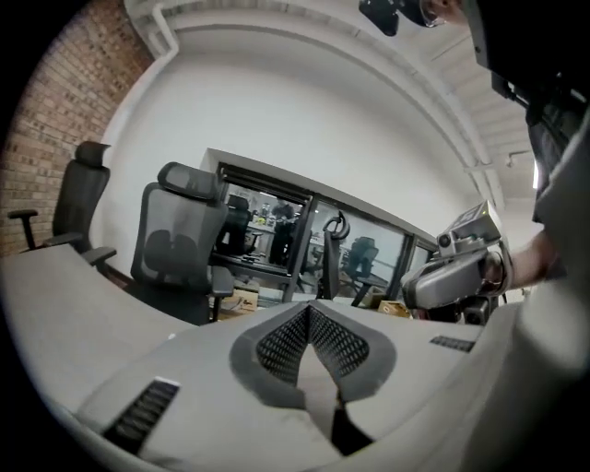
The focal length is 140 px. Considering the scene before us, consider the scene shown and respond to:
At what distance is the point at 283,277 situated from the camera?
4.424ft

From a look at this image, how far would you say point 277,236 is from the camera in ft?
4.50

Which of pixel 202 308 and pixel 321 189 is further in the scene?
pixel 321 189

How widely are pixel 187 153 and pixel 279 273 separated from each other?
134.8 centimetres

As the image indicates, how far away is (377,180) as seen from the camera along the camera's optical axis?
1238mm

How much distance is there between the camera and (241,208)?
1.25 m

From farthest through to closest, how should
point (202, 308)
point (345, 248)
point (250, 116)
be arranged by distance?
point (345, 248) → point (250, 116) → point (202, 308)

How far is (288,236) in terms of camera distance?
139.3 centimetres

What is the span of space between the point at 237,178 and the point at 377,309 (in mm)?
2450

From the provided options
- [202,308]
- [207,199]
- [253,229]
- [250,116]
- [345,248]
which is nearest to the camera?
[202,308]

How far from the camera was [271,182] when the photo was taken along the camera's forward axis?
1.19m

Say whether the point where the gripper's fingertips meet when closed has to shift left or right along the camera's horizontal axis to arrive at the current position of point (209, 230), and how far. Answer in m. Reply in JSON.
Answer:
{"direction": "left", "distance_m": 0.568}

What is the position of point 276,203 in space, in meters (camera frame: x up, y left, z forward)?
(0.265, 0.289, 1.316)

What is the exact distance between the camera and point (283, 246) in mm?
1398

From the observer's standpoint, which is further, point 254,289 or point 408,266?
point 408,266

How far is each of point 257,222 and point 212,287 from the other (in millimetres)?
938

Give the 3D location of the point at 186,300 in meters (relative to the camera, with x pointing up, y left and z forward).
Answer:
(-0.389, 0.656, 0.575)

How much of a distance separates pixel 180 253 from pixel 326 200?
128.8 centimetres

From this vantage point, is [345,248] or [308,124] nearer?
[308,124]

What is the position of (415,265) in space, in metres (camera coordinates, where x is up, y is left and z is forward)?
(-0.581, -1.826, 1.934)

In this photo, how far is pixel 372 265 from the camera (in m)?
1.73

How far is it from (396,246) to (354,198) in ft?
3.85

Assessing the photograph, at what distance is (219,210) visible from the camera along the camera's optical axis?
74.9cm

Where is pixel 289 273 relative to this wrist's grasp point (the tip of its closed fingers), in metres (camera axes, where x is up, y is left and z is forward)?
(-0.392, 0.182, 1.284)

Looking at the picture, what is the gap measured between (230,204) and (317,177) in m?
0.85

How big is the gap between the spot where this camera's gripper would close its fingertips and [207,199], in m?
0.86

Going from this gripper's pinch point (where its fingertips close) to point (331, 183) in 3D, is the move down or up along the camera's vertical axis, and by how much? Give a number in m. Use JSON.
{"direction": "up", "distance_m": 0.443}
